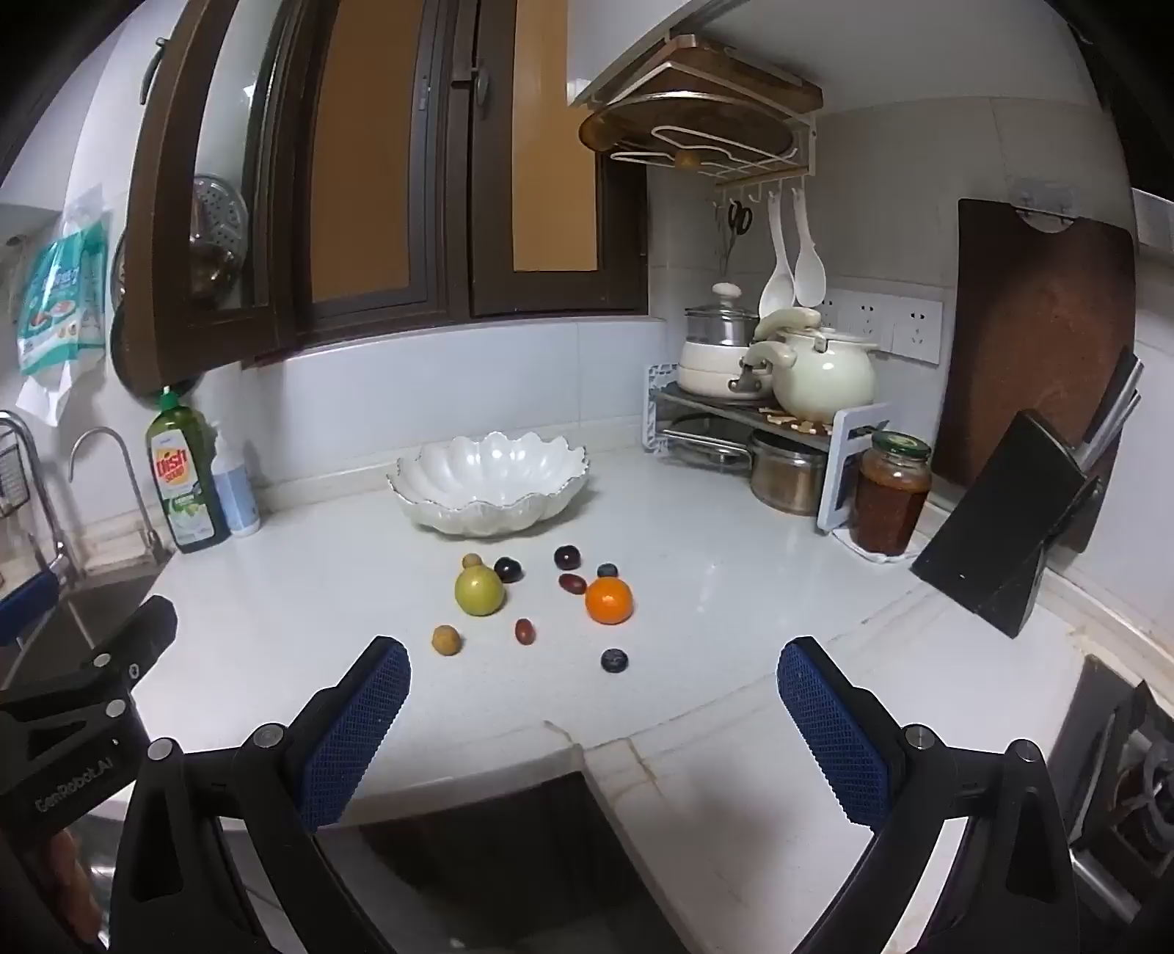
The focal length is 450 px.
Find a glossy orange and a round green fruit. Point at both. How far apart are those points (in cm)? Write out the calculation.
Glossy orange: pixel (609, 597), depth ≈ 40.3 cm
Round green fruit: pixel (478, 591), depth ≈ 41.0 cm
Difference across the image ≈ 12.2 cm
Depth difference = 41.0 - 40.3 = 0.7 cm
Distance = √(difference across the image² + depth difference²) = √(12.2² + 0.7²) = 12.2 cm
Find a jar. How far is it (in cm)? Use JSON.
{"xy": [894, 468], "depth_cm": 45.5}
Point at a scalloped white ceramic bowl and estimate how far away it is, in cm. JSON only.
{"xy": [495, 485], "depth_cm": 70.0}
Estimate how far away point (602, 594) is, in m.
0.406
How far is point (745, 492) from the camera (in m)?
0.687
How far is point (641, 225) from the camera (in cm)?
78.4
